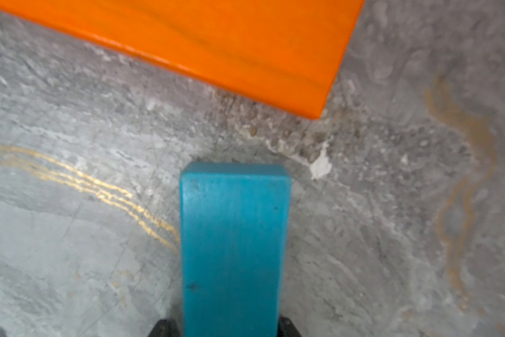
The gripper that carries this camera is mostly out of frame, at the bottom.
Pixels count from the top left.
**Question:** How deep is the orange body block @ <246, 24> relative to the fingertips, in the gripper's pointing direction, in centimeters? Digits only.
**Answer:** 0.5

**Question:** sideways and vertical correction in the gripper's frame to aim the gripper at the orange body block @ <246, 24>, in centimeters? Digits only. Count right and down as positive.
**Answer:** 0.4, -9.3

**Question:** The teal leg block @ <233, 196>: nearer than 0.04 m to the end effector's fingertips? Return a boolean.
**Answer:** false

